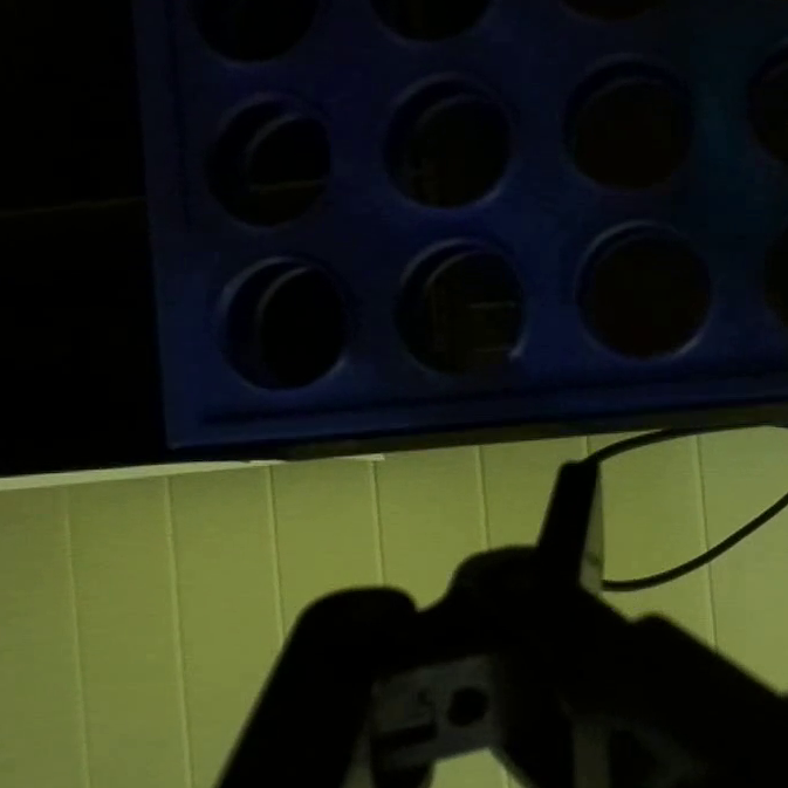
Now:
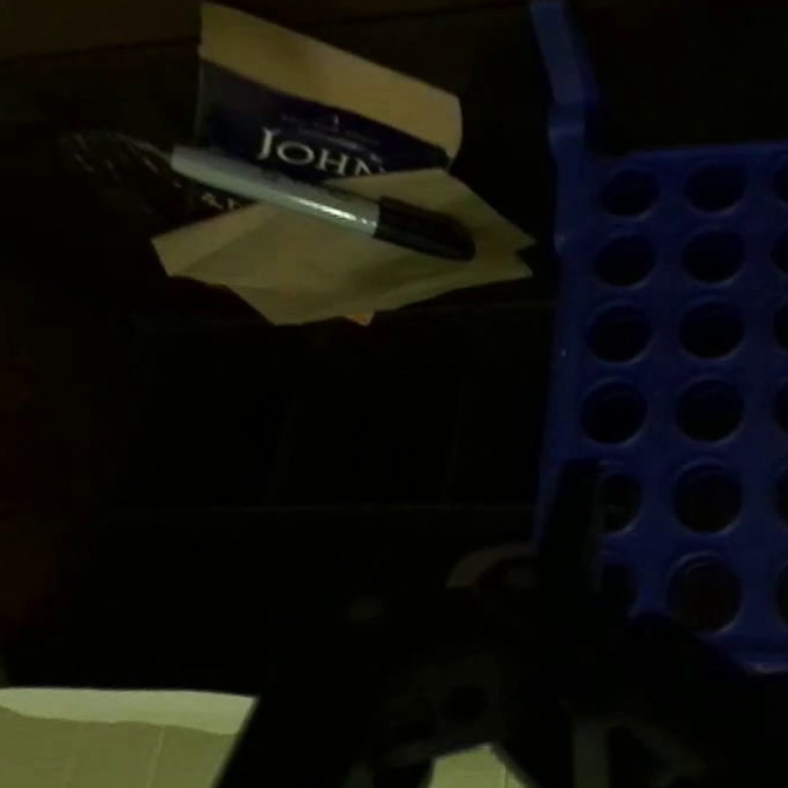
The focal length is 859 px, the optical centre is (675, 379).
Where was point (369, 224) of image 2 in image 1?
out of view
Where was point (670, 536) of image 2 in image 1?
[393, 221]
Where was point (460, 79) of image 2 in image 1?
out of view
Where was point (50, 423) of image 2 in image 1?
out of view
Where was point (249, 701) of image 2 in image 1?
out of view
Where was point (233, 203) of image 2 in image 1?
out of view
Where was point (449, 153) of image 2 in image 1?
out of view
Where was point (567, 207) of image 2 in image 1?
out of view
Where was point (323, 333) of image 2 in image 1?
out of view
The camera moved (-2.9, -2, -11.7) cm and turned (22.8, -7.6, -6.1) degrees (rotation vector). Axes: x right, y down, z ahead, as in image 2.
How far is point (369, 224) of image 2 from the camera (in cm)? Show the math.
In image 1: out of view, so can't triangulate
Depth ≈ 40.8 cm
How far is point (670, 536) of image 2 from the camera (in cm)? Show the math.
In image 1: (393, 221)
Lens distortion: small
Corrected for the turn = (393, 221) rotated by (-22.8, 7.6, 6.1) degrees = (515, 544)
Shift in x = 515 − 670 = -155 px
Pixels from centre = 515 − 675 = -160 px
Depth = (focal length × move right − pixels from centre × move ahead) ÷ shift = (859 × (-2.9) − (-160) × (-11.7)) ÷ (-155) = (-2491.1 − 1872) ÷ (-155) = -4363.1 ÷ (-155) = 28.1 cm
